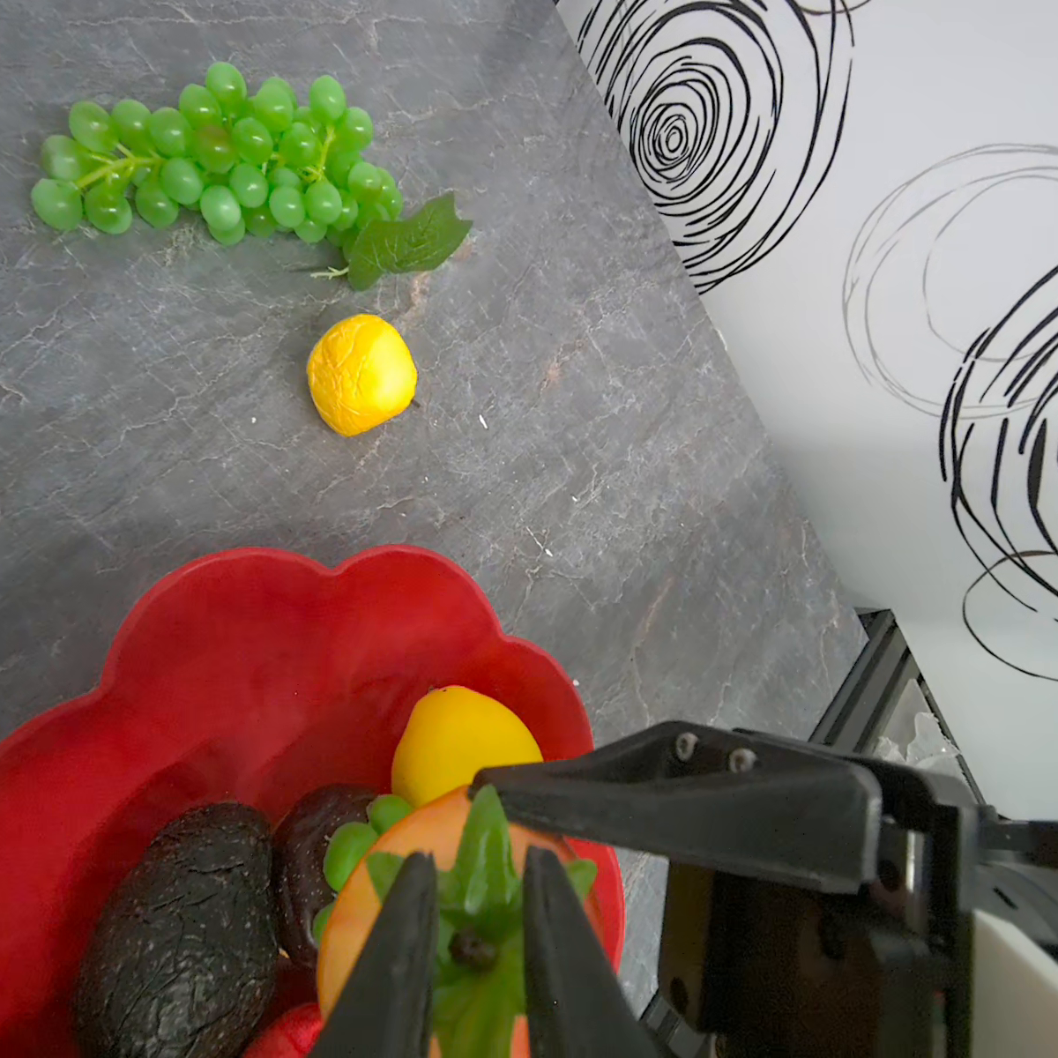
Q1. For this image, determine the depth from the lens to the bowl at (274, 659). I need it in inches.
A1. 9.8 in.

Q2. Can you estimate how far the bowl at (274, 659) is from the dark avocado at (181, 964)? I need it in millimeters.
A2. 103 mm.

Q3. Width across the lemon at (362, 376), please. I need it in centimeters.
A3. 5.3 cm.

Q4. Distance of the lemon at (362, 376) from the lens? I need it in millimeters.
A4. 286 mm.

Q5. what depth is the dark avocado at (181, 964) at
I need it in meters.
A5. 0.174 m.

